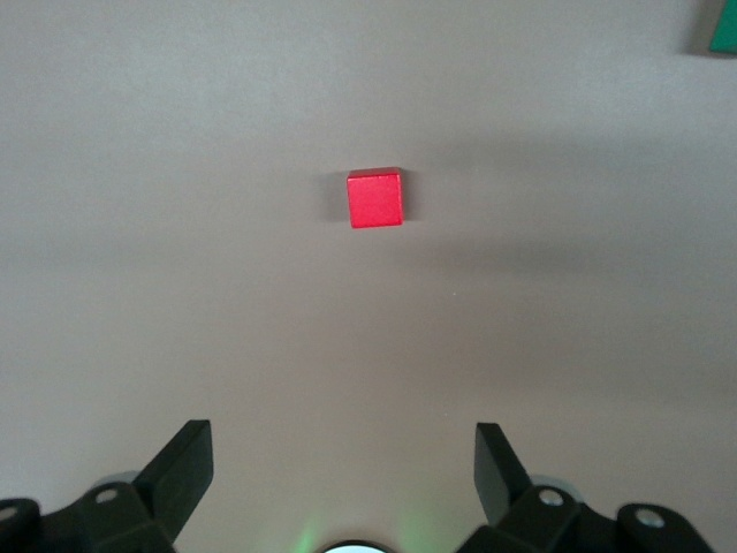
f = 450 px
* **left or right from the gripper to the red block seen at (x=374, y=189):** right
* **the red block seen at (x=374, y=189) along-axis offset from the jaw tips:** 262 mm
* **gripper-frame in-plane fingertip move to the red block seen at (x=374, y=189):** right 13 mm, up 125 mm
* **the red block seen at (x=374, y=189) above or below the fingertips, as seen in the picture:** above
